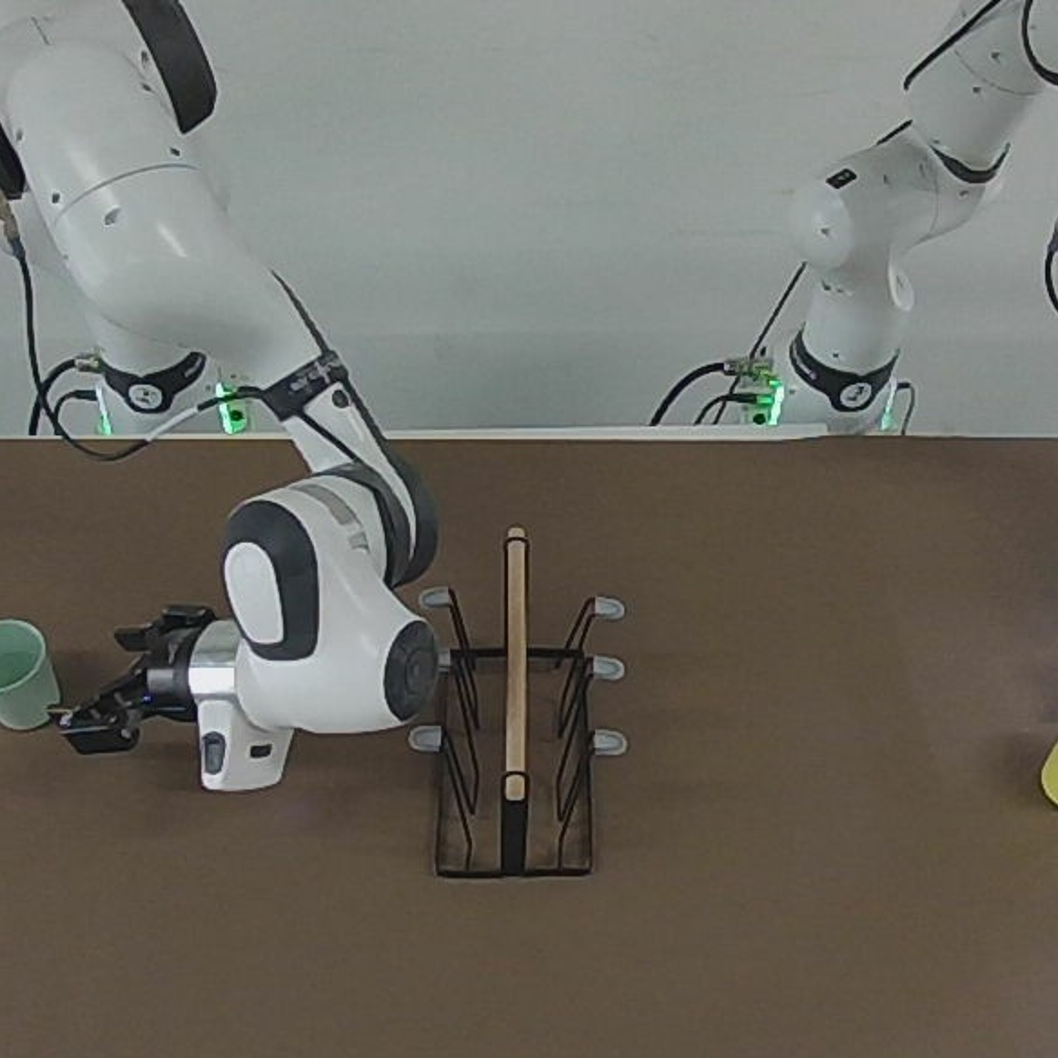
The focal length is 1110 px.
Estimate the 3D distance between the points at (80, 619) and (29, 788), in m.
0.19
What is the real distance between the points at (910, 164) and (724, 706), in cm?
57.2
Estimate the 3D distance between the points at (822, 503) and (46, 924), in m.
0.86
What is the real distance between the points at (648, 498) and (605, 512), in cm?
5.4
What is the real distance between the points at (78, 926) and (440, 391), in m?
1.31
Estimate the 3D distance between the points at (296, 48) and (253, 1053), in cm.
129.1
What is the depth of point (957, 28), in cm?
96.6
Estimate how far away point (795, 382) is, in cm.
134.7
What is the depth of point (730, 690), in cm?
105.9
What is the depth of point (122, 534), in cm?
115.9
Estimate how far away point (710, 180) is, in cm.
168.3
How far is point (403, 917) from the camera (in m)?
0.92
